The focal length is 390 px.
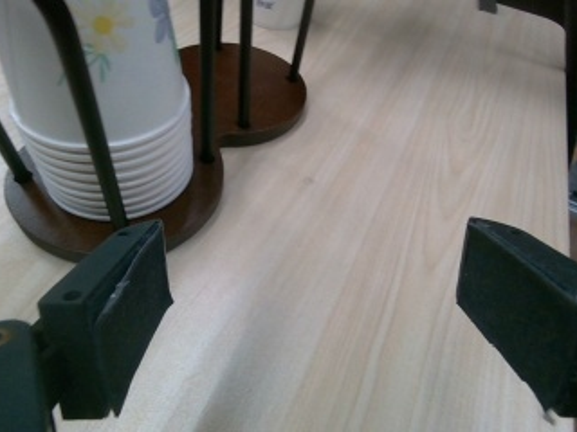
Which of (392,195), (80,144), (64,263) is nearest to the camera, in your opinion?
(80,144)

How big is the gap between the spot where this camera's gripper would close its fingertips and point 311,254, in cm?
8.5

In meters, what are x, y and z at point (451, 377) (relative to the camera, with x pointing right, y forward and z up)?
(0.069, 0.167, -0.068)

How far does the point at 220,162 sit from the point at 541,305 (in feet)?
0.568

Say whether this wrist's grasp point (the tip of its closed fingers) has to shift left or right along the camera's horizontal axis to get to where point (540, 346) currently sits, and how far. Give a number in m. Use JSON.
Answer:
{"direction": "right", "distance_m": 0.040}

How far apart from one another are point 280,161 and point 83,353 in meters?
0.185

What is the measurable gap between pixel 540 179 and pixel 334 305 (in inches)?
6.99

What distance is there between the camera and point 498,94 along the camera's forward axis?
1.064 ft

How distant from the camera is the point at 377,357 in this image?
168mm

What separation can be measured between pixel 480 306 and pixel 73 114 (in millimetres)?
140

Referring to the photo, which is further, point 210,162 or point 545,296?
point 210,162

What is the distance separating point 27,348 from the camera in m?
0.058

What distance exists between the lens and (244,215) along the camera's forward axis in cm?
20.7

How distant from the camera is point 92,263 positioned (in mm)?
76

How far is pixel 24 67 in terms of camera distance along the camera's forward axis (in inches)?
4.96

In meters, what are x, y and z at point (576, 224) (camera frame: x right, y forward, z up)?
(0.233, 0.322, -0.007)

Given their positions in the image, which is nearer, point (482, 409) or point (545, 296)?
point (545, 296)

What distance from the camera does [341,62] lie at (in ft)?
1.064

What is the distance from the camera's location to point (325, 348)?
0.167 metres

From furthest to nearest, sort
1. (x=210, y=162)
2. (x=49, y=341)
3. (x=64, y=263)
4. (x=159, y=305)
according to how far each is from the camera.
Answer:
(x=210, y=162), (x=64, y=263), (x=159, y=305), (x=49, y=341)

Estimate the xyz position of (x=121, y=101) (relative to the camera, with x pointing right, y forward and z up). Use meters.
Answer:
(-0.060, 0.138, 0.041)

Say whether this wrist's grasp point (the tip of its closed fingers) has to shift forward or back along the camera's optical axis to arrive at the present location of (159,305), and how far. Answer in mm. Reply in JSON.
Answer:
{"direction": "back", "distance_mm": 18}

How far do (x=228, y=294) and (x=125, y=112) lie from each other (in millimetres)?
88

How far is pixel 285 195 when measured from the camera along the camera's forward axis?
221mm

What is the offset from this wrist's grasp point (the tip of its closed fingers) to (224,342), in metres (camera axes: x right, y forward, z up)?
(-0.033, 0.049, -0.046)

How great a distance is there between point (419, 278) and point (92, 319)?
0.544 ft

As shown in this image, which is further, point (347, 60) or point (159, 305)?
point (347, 60)
